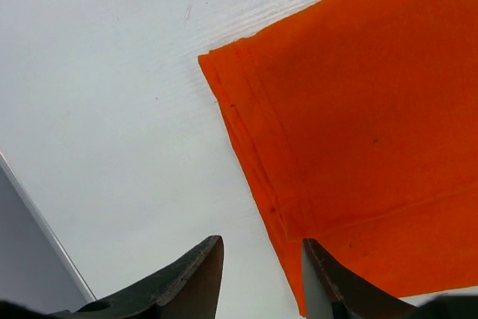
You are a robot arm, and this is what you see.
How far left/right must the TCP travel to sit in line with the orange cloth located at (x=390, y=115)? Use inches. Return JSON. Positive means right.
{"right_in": 2.9}
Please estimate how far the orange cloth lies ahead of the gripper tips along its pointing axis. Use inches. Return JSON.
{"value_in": 3.5}
